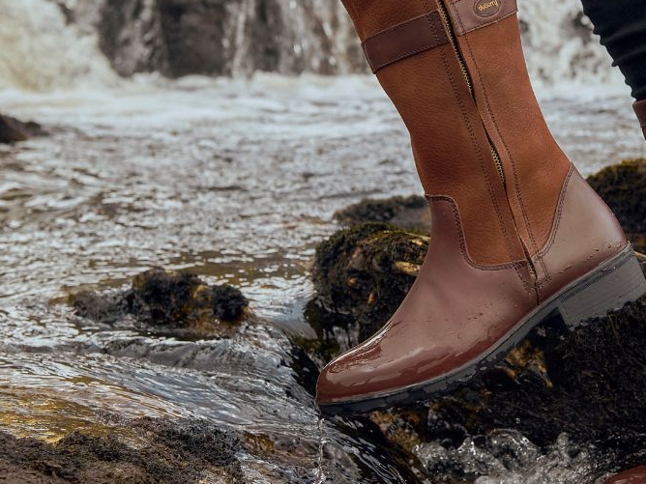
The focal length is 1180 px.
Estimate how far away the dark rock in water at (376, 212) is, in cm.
295.5
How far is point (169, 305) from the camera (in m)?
2.16
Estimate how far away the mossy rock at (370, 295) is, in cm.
208.8
